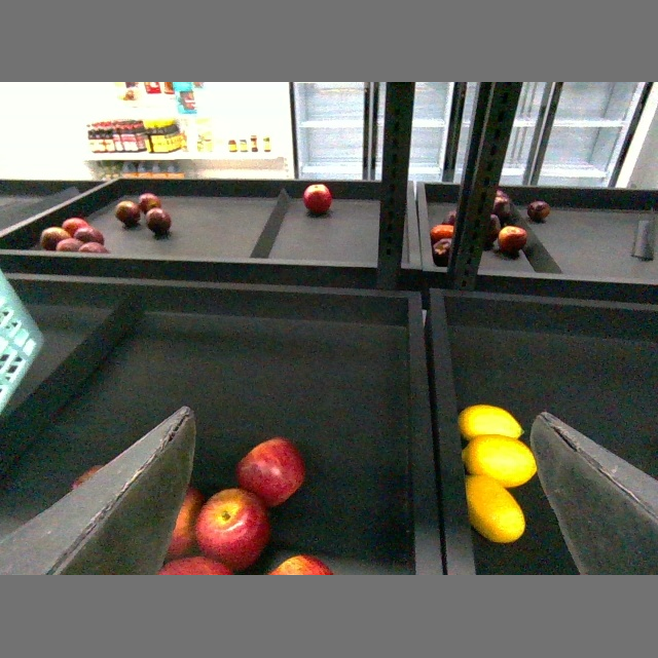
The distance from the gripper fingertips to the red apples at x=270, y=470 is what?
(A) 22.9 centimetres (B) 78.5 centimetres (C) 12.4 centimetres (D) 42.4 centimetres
(D) 42.4 centimetres

